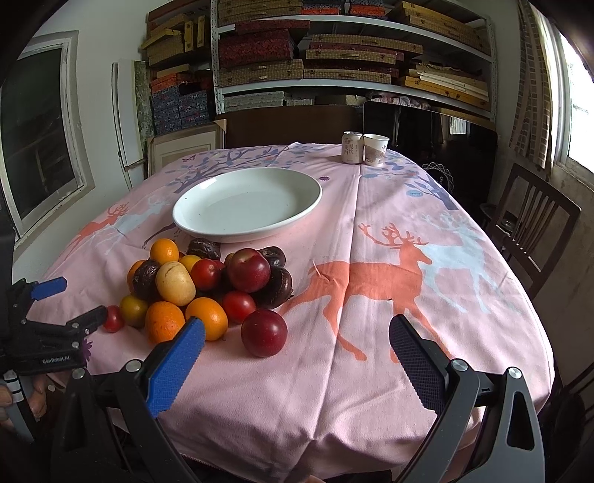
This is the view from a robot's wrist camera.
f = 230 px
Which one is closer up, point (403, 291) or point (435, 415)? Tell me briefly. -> Point (435, 415) is in front.
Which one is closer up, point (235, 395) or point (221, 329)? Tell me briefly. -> Point (235, 395) is in front.
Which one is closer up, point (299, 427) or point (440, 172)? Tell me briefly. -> Point (299, 427) is in front.
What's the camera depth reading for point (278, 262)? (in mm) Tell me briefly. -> 257 mm.
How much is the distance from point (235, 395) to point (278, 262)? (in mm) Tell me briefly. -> Approximately 153 mm.
